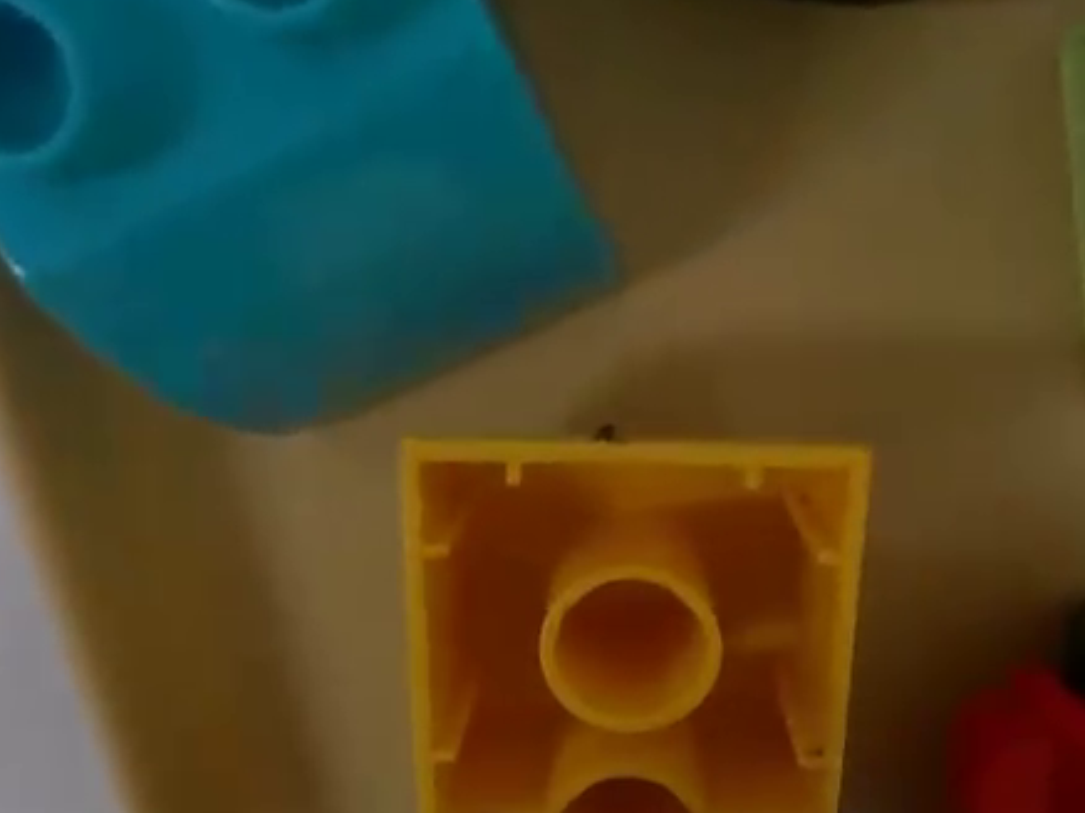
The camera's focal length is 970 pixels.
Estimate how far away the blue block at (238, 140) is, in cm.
5.7
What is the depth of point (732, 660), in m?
0.08
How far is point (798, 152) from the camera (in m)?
0.09
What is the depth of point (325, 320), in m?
0.07
